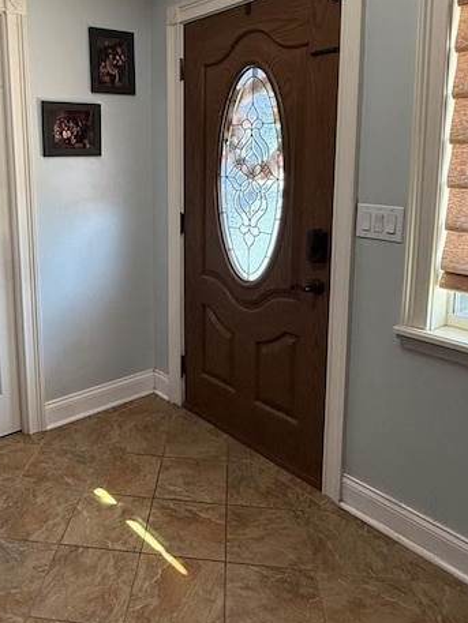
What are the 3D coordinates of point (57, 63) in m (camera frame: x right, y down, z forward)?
(-0.85, -1.20, 2.27)

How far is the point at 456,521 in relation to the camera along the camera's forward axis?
2001 millimetres

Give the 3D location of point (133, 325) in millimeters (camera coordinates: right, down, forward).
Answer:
(-588, 64, 2975)

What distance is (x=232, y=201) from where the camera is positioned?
7.98ft

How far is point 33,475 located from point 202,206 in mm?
1465

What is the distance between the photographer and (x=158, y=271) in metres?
2.94

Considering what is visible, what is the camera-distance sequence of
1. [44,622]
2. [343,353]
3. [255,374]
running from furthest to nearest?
[255,374] > [343,353] > [44,622]

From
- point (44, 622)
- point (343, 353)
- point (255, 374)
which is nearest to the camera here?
point (44, 622)

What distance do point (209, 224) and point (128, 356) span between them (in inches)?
37.5

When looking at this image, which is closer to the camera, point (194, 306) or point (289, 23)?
point (289, 23)

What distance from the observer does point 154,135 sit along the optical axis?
2713 mm

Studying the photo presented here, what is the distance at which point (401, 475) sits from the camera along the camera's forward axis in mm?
2109

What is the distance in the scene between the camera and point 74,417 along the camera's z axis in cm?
281

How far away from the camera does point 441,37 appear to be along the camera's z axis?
5.38ft

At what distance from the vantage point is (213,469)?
8.16ft

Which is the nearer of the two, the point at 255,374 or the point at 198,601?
the point at 198,601

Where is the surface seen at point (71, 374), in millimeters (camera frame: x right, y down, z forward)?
(-874, 322, 2762)

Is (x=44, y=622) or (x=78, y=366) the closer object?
(x=44, y=622)

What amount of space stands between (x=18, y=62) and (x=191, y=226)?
1.16 m

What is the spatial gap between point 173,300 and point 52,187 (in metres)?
0.90

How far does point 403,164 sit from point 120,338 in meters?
1.77

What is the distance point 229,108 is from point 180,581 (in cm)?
187

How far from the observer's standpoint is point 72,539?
201cm
